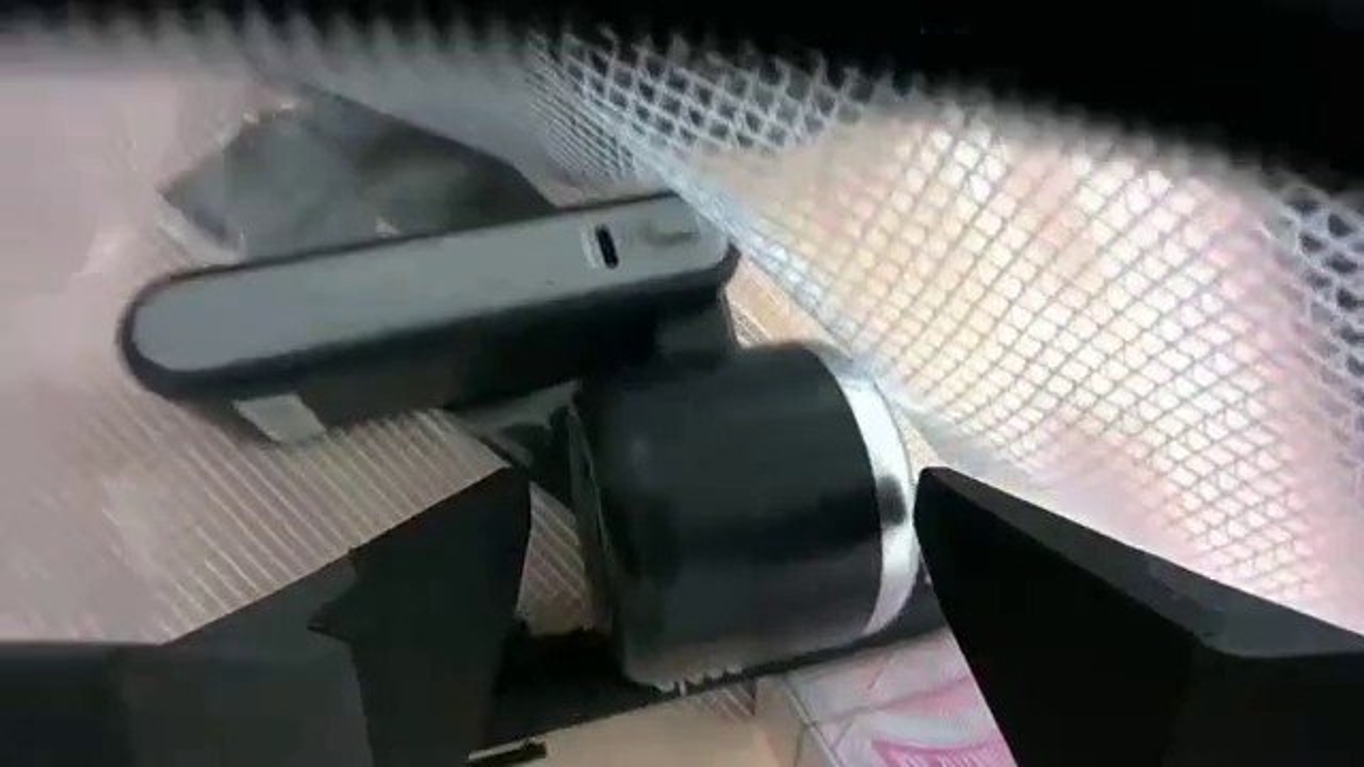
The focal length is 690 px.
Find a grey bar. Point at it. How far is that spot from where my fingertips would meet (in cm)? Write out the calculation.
Where the fingertips would meet: at (746, 501), depth ≈ 10.9 cm
Grey bar: at (427, 288), depth ≈ 10.5 cm
Forward = object depth − fingertip depth = 10.5 − 10.9 = -0.4 cm
Right of the fingertips ≈ -4.9 cm
Down from the fingertips ≈ -3.3 cm
Straight-line distance = √(forward² + right² + down²) = √((-0.4)² + (-4.9)² + (-3.3)²) = 5.9 cm
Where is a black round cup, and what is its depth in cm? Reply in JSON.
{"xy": [725, 531], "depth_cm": 10.2}
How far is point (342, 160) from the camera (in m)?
0.153
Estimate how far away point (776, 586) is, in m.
0.104
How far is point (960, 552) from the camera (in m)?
0.093
